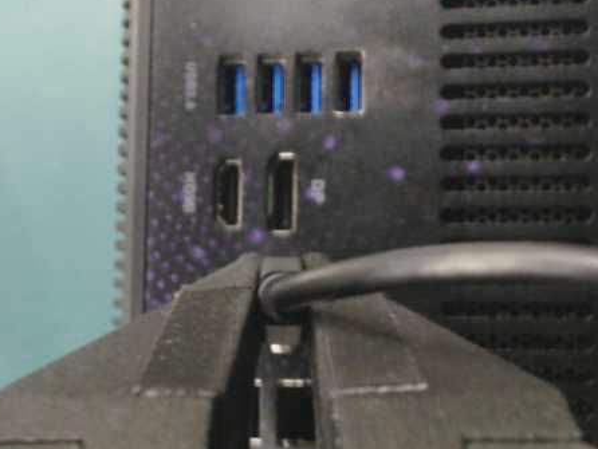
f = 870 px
**If I'm looking through this camera, how far away is the blue ports at [275, 86]?**
18.8 cm

**How far is the surface at [294, 438] from me, looking through this camera?**
17.9 cm

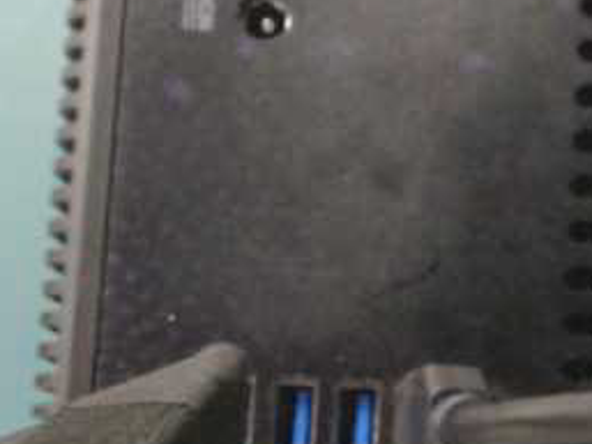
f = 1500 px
**If I'm looking through this camera, how far away is the surface at [56, 21]?**
39.8 cm

**How far is the surface at [558, 366] from me, looking through this camera?**
19.6 cm

